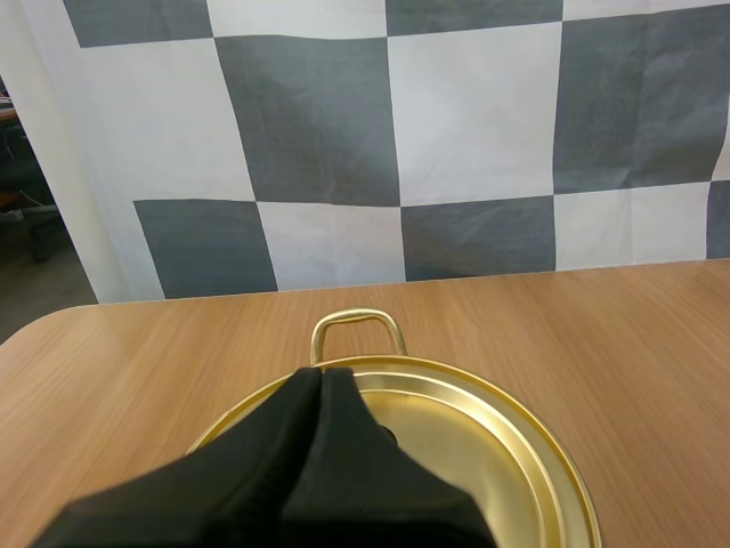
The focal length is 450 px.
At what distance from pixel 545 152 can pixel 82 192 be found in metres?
0.501

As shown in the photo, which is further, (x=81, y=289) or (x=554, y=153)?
(x=81, y=289)

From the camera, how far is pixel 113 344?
40.5 centimetres

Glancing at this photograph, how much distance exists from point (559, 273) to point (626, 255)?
7.6 cm

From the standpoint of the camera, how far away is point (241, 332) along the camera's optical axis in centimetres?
40.5

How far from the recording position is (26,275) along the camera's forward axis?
237.1 centimetres

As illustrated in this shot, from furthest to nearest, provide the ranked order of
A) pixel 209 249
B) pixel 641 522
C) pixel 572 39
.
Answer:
1. pixel 209 249
2. pixel 572 39
3. pixel 641 522

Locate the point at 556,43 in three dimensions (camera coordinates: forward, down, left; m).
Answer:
(0.399, -0.208, -0.166)

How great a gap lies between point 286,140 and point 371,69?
10.5 centimetres

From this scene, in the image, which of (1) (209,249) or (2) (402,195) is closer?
(2) (402,195)

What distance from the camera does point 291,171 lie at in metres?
0.449

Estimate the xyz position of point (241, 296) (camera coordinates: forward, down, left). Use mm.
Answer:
(461, 24, 137)

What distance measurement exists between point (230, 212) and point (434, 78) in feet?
0.835

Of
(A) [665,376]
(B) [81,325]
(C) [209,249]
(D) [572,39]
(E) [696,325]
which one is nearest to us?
(A) [665,376]

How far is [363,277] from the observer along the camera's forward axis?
49.1cm

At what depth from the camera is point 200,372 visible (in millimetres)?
360

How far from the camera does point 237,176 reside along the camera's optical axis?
1.519 ft

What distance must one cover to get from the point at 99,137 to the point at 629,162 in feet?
1.804

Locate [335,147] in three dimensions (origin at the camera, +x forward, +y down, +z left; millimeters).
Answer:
(432, -122, 36)

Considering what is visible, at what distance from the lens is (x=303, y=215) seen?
47.0 cm

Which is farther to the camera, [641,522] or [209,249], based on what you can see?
[209,249]

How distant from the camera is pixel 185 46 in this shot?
408 mm
